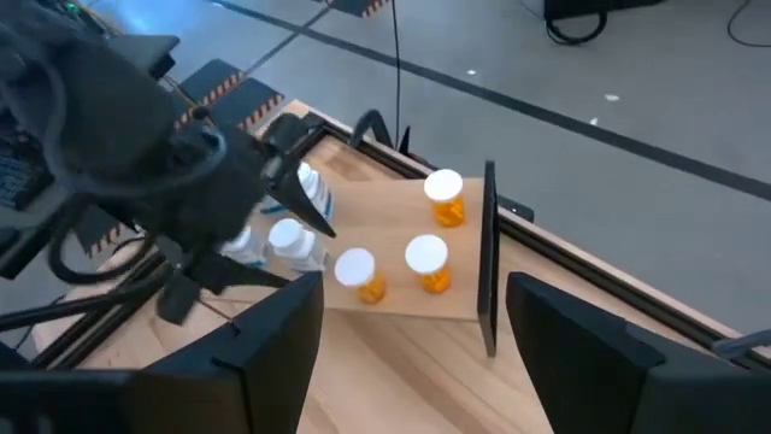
If the white bottle @ <295, 242> got shoved away from the white cap @ <427, 252>, would it move to the right from the camera's view? No.
Which side of the white cap @ <427, 252>, left or right from the camera's view, can a gripper come in from sideways with no risk of bumping the white bottle @ <295, 242>? Right.
